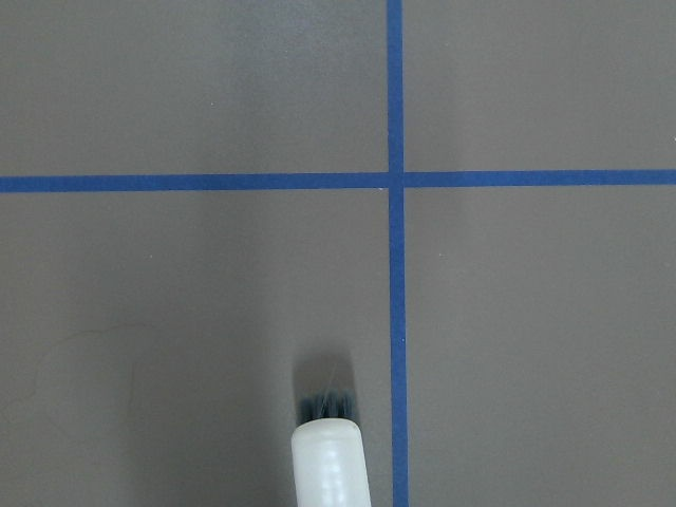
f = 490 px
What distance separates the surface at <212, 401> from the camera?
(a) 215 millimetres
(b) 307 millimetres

(b) 307 millimetres

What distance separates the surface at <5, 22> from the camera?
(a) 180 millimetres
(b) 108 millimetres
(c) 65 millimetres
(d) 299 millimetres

(d) 299 millimetres

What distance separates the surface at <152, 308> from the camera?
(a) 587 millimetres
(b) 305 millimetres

(b) 305 millimetres

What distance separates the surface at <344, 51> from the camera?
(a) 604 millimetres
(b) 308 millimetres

(b) 308 millimetres

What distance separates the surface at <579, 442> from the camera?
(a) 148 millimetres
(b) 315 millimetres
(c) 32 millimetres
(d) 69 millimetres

(b) 315 millimetres

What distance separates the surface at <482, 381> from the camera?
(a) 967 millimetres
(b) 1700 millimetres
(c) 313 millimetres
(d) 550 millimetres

(c) 313 millimetres

